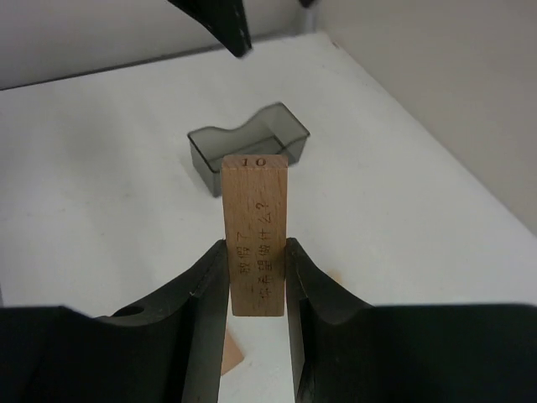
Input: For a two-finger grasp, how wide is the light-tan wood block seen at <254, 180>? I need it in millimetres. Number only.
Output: 25
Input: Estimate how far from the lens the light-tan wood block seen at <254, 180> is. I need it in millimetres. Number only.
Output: 126
